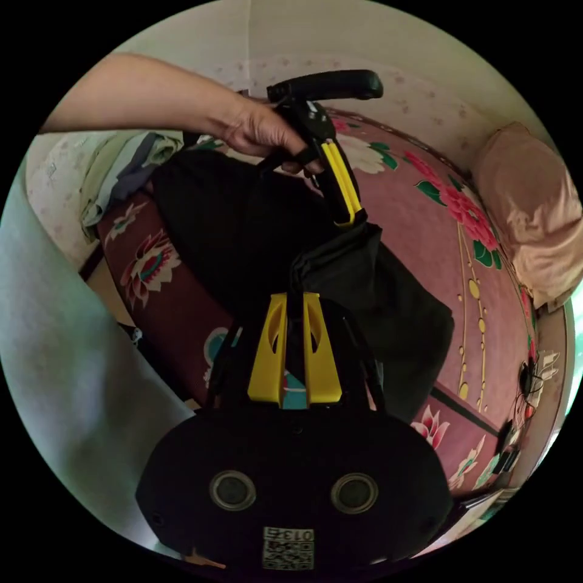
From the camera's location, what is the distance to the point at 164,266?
0.256 metres

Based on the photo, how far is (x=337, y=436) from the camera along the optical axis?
0.135 ft

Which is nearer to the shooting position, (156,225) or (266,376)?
(266,376)

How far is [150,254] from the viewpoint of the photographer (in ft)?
0.866

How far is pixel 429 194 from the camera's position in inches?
17.39

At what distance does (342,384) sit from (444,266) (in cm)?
42.1

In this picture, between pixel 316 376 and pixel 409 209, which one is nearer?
pixel 316 376

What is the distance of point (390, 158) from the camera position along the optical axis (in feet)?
1.708

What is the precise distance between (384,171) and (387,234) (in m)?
0.350

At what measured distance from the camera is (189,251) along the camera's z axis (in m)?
0.261

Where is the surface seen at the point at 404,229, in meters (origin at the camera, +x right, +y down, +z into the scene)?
(0.258, -0.154, 0.330)

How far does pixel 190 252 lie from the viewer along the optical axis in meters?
0.260

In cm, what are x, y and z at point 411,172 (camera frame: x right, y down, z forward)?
(48.9, -51.2, 49.5)

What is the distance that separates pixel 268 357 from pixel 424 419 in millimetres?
319

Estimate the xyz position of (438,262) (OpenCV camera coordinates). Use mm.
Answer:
(334, -77, 304)

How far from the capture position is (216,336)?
222 mm

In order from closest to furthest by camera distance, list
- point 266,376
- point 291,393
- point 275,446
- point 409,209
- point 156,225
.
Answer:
point 275,446
point 266,376
point 291,393
point 156,225
point 409,209

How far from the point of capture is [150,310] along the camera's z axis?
22.7 cm

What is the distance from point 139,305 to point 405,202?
668 mm

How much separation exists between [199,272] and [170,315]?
0.274 ft

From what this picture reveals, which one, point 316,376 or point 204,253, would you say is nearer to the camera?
point 316,376

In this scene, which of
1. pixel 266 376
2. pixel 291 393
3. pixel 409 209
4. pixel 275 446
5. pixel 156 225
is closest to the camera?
pixel 275 446

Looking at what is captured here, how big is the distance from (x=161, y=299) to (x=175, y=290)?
0.029 m
